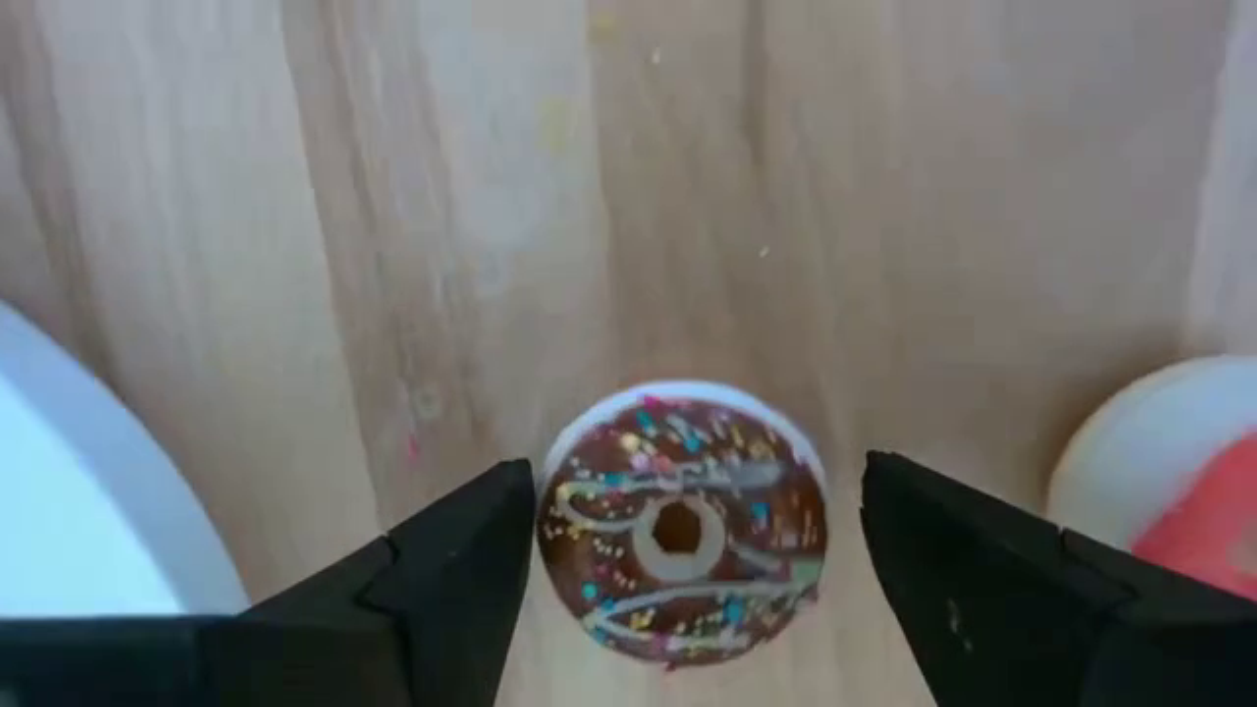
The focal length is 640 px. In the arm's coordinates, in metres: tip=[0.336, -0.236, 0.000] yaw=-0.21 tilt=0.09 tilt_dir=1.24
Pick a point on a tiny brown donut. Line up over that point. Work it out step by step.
Tiny brown donut: pixel (680, 529)
Going straight down, the gripper lands at: (692, 470)
Offset right in the image ≈ -0.002 m
Offset up in the image ≈ -0.004 m
Image right, in the arm's axes = (cos(yaw), sin(yaw)) = (cos(-0.21), sin(-0.21)) = (0.978, -0.208)
Image up, in the arm's axes = (-sin(yaw), cos(yaw)) = (0.208, 0.978)
Move = offset right · image right + offset up · image up = -0.002 · (0.978, -0.208) + (-0.004) · (0.208, 0.978) = (-0.003, -0.003) m
Target = tip + move = (0.336, -0.236) + (-0.003, -0.003) = (0.333, -0.239) m
Length of the move = √((-0.003)² + (-0.003)²) = 0.004 m
Lined up before the move (within 0.02 m)? 0.004 < 0.02, so yes
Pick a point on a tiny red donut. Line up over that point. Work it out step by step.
Tiny red donut: pixel (1202, 515)
Going straight down, the gripper lands at: (692, 470)
Offset right in the image ≈ 0.074 m
Offset up in the image ≈ -0.001 m
Image right, in the arm's axes = (cos(yaw), sin(yaw)) = (cos(-0.21), sin(-0.21)) = (0.978, -0.208)
Image up, in the arm's axes = (-sin(yaw), cos(yaw)) = (0.208, 0.978)
Move = offset right · image right + offset up · image up = 0.074 · (0.978, -0.208) + (-0.001) · (0.208, 0.978) = (0.072, -0.016) m
Target = tip + move = (0.336, -0.236) + (0.072, -0.016) = (0.408, -0.252) m
Length of the move = √(0.072² + (-0.016)²) = 0.074 m
Lined up before the move (within 0.02 m)? 0.074 ≥ 0.02, so no
